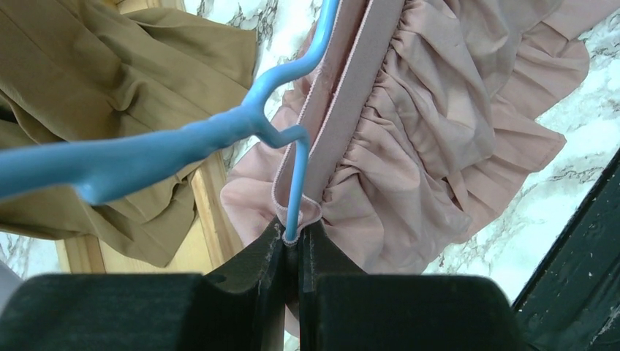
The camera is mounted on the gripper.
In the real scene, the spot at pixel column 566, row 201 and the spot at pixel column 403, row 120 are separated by 21 cm, point to point.
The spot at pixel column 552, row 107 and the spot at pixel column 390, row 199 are 22 cm apart.
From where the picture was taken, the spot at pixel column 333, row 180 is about 17 cm away.
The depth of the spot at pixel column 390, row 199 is 19 cm.
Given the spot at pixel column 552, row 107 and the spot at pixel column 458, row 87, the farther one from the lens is the spot at pixel column 552, row 107.
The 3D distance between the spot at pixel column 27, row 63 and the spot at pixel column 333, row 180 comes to 23 cm.
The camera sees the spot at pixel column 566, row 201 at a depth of 29 cm.
